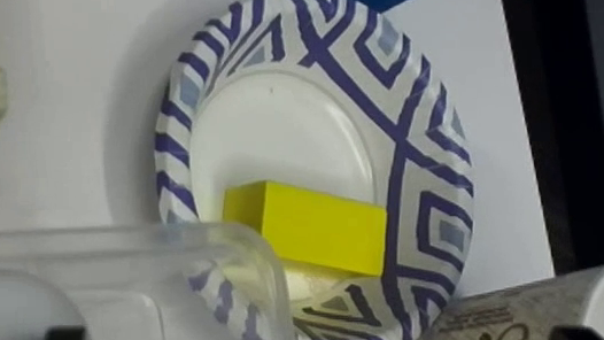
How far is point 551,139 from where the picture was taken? 175.0 cm
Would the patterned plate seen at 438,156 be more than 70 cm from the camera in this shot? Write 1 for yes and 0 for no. 0
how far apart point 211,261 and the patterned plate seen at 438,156 18.1 cm
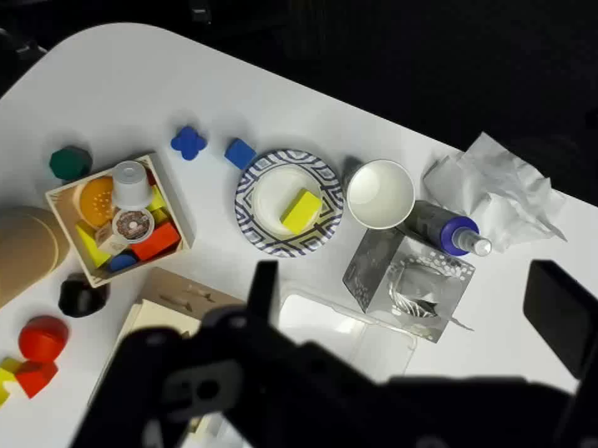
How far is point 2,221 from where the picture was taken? 54.5 cm
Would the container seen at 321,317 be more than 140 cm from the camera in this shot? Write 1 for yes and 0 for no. 0
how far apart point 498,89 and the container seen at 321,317 104.2 cm
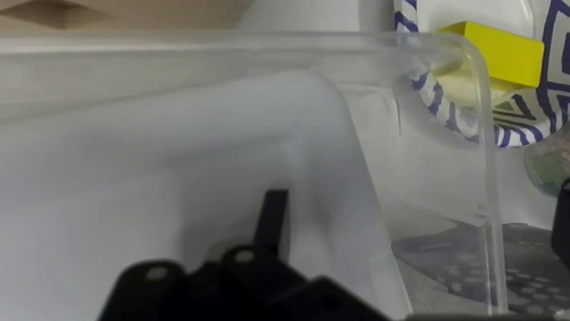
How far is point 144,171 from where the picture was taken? 15.4 cm
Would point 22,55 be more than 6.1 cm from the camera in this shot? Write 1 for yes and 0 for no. 1
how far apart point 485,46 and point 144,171 21.2 cm
